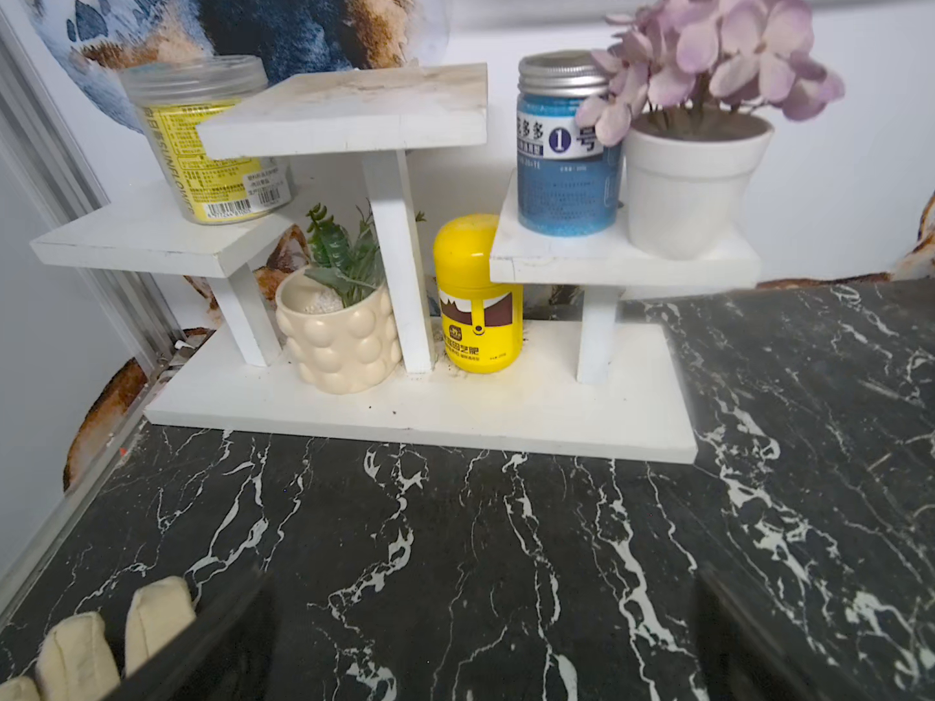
From where the fingers are now, what move reaches the beige work glove at [76, 657]? Give all three directions. In metres, please. Count right and up and forward as positive. Answer: (-0.228, -0.163, 0.079)
